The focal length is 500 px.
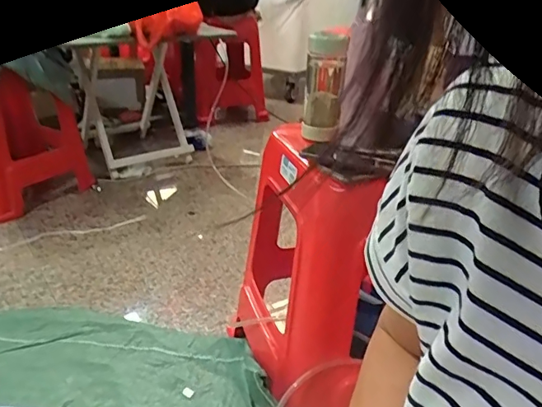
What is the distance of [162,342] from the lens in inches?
41.99

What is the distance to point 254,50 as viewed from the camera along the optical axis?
81.06 inches

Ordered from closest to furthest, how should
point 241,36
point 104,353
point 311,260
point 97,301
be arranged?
point 311,260, point 104,353, point 97,301, point 241,36

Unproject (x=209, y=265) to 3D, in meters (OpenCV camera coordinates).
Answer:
(-0.160, 0.162, 1.296)

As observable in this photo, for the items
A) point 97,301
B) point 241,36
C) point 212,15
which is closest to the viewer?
point 97,301

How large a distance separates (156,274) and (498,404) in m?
1.11

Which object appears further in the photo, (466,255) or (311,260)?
(311,260)

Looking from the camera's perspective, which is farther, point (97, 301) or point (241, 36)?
point (241, 36)

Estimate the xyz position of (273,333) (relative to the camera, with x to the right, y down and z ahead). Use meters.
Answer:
(0.005, 0.222, 0.854)

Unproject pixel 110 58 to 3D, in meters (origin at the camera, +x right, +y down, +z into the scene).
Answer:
(-0.656, -0.596, 2.041)

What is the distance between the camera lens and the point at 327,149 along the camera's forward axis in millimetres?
770

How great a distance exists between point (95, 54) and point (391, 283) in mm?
1787

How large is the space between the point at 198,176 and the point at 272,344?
1022 millimetres

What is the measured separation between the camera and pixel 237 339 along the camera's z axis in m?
1.04

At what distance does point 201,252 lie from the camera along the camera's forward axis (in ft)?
4.43

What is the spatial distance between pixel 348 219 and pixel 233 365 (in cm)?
45.1

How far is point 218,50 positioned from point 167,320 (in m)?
1.05

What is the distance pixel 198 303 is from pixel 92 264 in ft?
1.10

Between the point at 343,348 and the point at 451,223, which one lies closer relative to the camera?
the point at 451,223

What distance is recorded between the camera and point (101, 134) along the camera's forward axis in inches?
66.25

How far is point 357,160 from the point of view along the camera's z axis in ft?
2.58

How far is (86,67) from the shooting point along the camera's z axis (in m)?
1.68

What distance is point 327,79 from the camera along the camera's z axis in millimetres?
762
